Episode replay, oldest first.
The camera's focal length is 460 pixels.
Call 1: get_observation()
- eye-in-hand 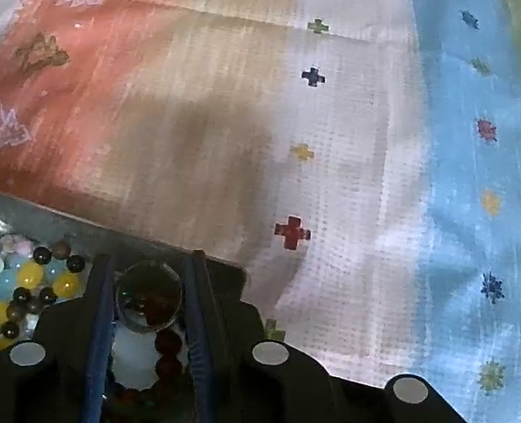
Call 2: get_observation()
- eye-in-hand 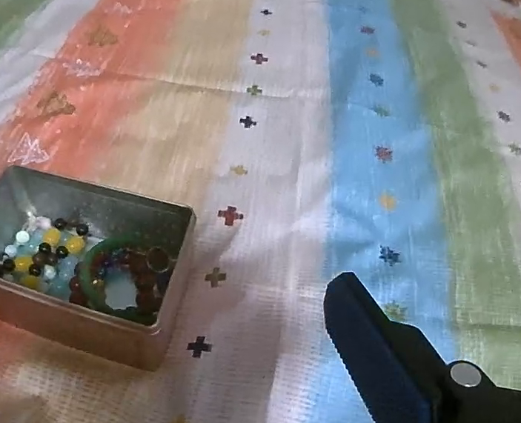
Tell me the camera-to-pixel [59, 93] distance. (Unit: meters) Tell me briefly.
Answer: Looks like 0.418 metres.
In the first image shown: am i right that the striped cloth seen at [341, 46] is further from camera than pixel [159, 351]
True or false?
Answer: True.
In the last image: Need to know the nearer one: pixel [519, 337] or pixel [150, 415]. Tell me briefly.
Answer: Looks like pixel [150, 415].
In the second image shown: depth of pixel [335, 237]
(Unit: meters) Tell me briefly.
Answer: Somewhere near 0.369 metres.
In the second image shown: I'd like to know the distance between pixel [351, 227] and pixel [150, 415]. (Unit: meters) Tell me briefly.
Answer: Somewhere around 0.218 metres.
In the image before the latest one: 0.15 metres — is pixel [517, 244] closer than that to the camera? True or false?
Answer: False.
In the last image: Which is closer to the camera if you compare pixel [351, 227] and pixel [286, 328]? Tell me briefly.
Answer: pixel [286, 328]
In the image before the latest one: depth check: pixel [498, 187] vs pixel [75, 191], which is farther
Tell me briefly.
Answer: My answer is pixel [498, 187].
